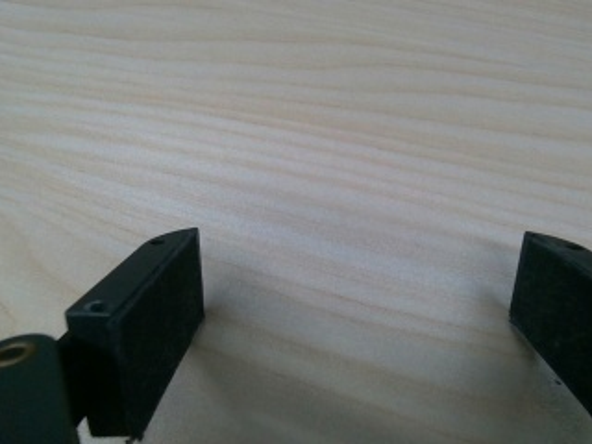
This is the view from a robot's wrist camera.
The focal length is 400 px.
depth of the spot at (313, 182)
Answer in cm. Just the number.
12.1
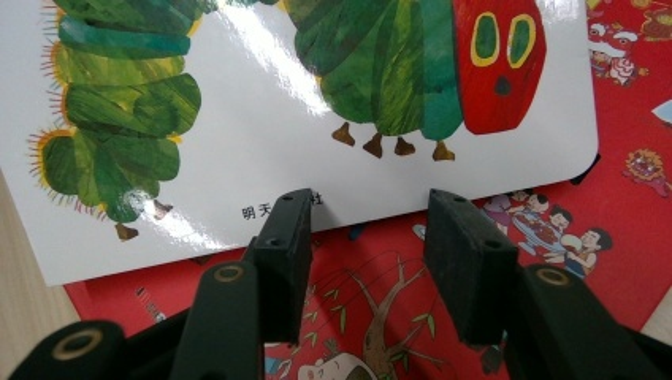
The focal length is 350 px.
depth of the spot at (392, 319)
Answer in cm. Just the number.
10.4
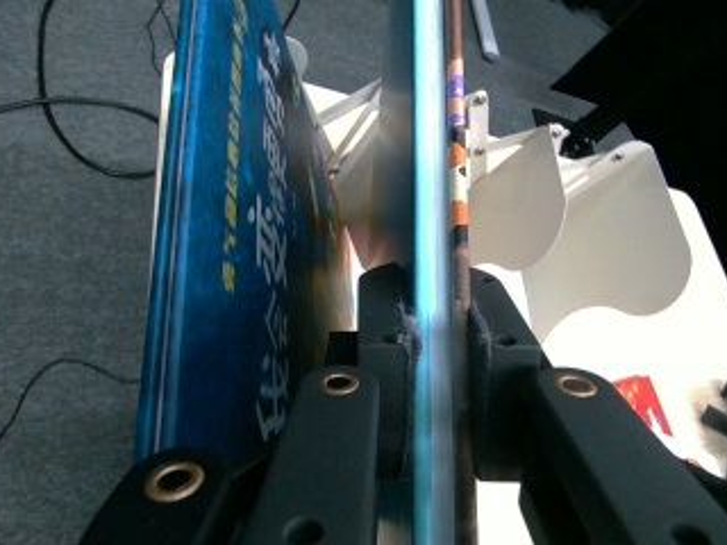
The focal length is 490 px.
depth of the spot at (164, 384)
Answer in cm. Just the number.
7.2
